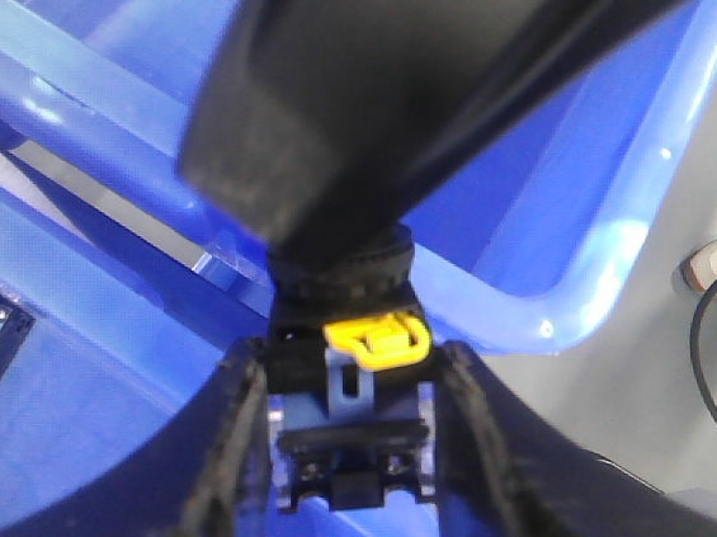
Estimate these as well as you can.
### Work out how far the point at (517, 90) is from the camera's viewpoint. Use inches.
Depth: 3 inches.

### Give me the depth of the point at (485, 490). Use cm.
That's 8 centimetres.

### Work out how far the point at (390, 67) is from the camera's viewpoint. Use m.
Roughly 0.08 metres from the viewpoint.

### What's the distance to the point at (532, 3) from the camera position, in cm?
It's 7 centimetres away.

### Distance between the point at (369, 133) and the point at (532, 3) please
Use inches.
My estimate is 1 inch.

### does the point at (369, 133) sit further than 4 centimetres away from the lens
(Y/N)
Y.

